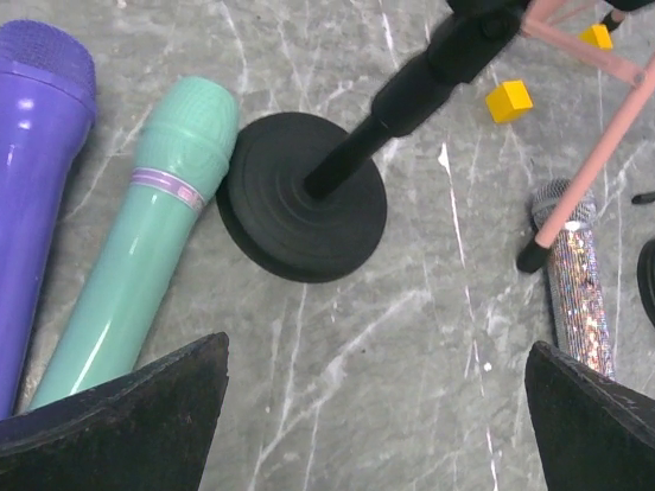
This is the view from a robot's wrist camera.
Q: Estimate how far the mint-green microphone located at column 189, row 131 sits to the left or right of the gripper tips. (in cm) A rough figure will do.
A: Looks like 10 centimetres left.
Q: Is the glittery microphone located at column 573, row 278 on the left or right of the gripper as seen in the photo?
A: Right!
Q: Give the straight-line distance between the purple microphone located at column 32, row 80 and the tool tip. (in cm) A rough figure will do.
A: Looks like 20 centimetres.
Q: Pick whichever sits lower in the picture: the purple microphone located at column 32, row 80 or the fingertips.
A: In the picture, the fingertips appear lower than the purple microphone located at column 32, row 80.
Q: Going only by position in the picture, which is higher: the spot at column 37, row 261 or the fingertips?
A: The spot at column 37, row 261 is higher in the picture.
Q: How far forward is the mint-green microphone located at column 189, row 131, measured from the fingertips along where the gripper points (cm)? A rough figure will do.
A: Estimated 14 centimetres.
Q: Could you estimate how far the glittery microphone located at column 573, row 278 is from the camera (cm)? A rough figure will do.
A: Looks like 39 centimetres.
